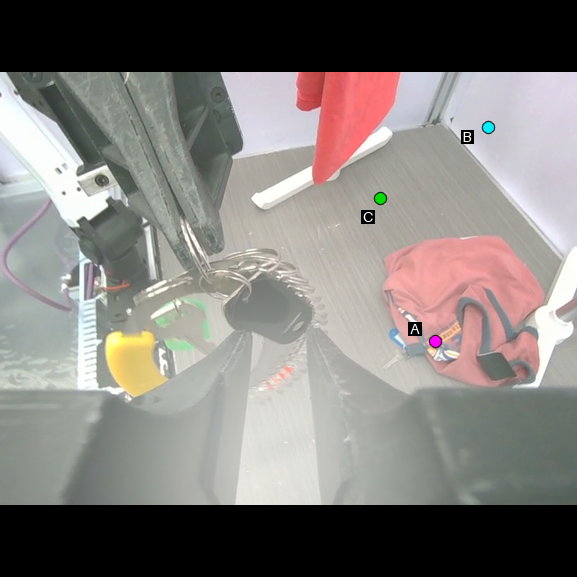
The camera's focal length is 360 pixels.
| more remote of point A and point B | Point B. |
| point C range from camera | 28 in. |
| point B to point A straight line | 21 in. |
